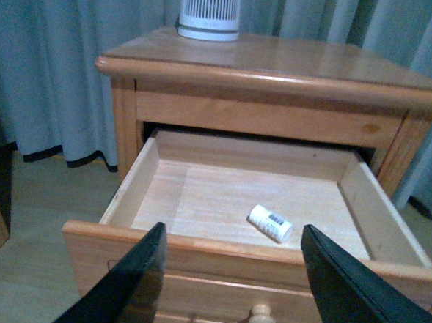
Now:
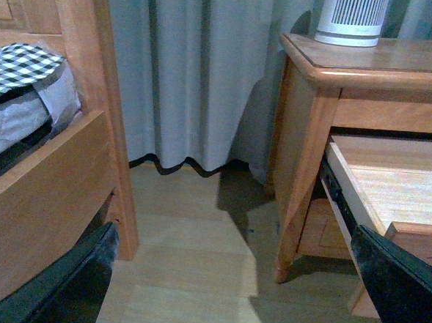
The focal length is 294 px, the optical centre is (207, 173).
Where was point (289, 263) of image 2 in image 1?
hidden
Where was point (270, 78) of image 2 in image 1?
hidden
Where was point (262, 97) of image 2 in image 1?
hidden
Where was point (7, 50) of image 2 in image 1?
out of view
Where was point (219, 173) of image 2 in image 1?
hidden
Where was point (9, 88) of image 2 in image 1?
out of view
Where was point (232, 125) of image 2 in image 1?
hidden
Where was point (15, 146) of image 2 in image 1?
out of view
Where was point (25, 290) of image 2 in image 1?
on the gripper
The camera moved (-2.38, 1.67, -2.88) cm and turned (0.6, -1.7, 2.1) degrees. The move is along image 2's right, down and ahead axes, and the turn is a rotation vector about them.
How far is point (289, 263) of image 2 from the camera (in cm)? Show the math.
Match in image 1: hidden, so can't triangulate
Estimated depth ≈ 61.0 cm
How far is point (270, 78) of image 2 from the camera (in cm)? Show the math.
Match in image 1: hidden, so can't triangulate
Estimated depth ≈ 83.8 cm
